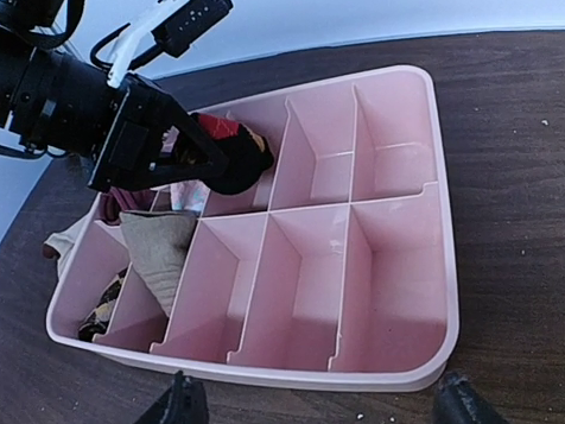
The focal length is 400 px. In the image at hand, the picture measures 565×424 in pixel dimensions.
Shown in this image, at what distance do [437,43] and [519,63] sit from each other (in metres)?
0.107

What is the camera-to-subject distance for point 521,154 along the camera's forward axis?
30.1cm

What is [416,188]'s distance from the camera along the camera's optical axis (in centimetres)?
32.5

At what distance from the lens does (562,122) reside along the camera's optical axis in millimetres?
297

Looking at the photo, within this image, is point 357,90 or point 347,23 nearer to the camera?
point 357,90

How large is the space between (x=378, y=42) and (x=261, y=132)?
0.225m

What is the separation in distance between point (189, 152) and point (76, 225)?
28.2 cm

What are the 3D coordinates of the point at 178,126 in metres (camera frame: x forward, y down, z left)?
(0.248, -0.054, 0.067)

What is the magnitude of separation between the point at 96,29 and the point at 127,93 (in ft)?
1.924

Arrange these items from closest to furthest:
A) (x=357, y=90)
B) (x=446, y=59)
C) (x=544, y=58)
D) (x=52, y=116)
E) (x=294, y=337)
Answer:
(x=52, y=116), (x=294, y=337), (x=357, y=90), (x=544, y=58), (x=446, y=59)

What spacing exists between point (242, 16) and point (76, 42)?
400 millimetres

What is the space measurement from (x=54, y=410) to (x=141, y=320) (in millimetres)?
176

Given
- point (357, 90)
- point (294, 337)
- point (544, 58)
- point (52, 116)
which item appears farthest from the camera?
point (544, 58)

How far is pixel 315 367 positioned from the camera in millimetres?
275

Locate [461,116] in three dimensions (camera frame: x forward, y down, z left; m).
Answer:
(0.351, -0.089, -0.170)

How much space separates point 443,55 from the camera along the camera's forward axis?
41.4 centimetres

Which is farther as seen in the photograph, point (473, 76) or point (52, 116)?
point (473, 76)

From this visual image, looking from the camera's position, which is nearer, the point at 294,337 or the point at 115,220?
the point at 294,337

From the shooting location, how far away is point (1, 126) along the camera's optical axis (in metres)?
0.193

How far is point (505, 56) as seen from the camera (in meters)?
0.373

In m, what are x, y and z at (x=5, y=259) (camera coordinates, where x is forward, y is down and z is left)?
(0.550, 0.085, 0.453)

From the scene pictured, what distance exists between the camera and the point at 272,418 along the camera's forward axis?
26.4cm

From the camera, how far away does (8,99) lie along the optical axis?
0.598ft
